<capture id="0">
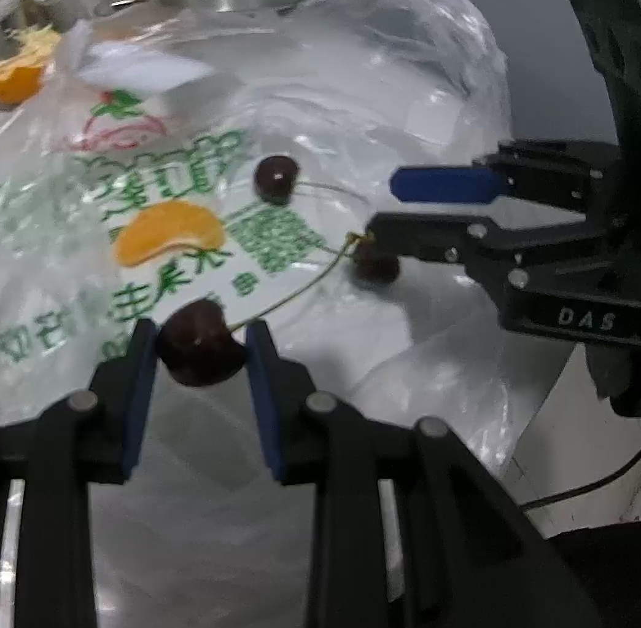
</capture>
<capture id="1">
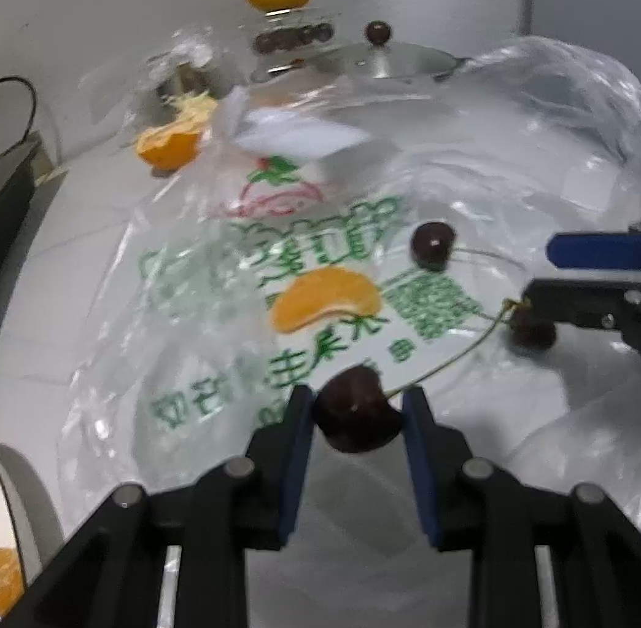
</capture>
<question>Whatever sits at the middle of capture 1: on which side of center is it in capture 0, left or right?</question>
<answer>left</answer>
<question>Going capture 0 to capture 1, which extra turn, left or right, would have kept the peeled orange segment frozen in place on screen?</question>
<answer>right</answer>
